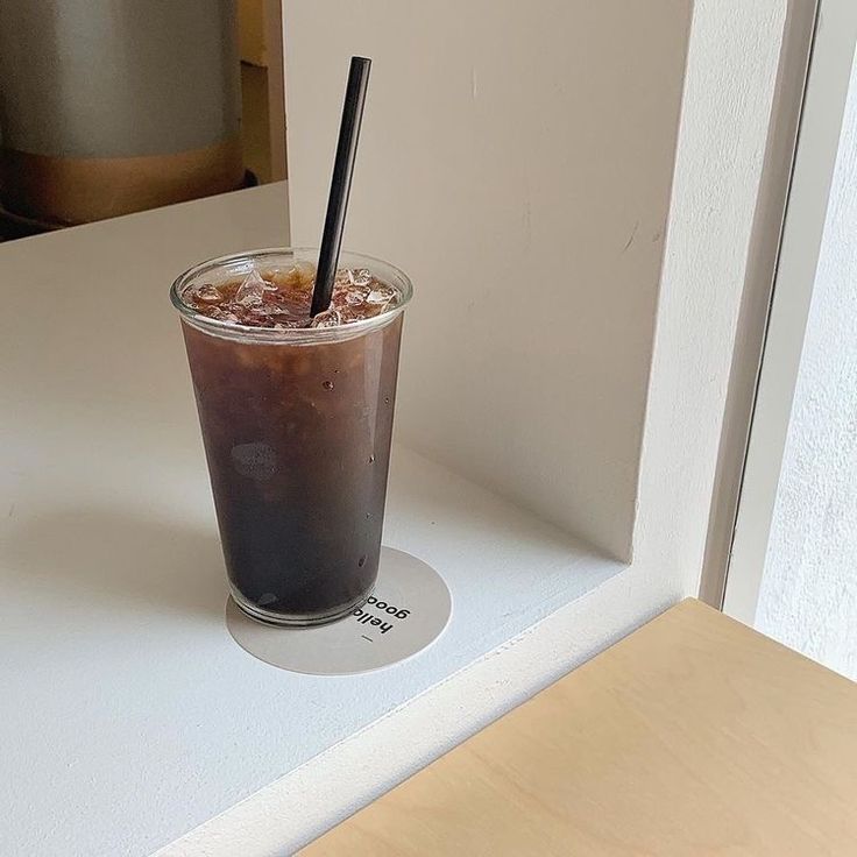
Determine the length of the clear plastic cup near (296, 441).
14.4 cm
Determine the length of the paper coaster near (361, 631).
8.6 cm
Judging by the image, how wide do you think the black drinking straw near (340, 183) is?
0.7 cm
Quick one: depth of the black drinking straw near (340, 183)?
62.8 cm
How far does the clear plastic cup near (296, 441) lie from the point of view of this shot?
64.1 cm
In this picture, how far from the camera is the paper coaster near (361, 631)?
68.7 cm
